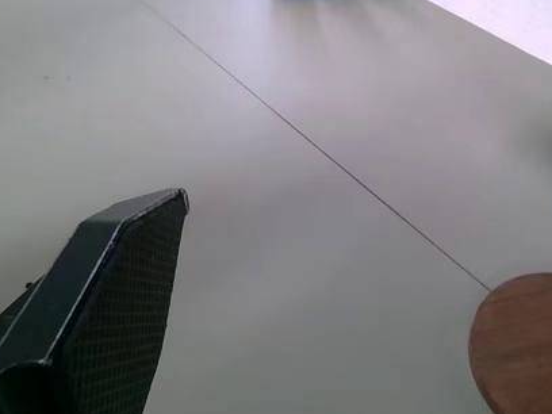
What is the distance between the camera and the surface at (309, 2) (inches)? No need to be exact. 30 in.
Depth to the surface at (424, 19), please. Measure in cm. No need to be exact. 75 cm.
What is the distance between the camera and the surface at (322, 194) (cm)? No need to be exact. 46 cm.
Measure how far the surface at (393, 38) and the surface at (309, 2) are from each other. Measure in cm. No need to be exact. 14 cm.
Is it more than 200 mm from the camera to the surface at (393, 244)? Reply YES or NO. YES.
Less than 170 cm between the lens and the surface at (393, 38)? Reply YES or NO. YES.
